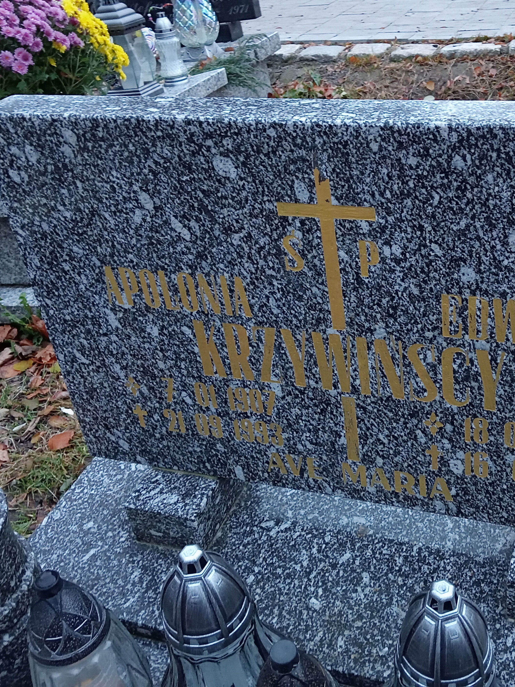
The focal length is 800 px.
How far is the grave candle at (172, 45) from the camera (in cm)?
276.9
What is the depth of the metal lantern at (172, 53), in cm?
276.9
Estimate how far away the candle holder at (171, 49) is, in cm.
276.9
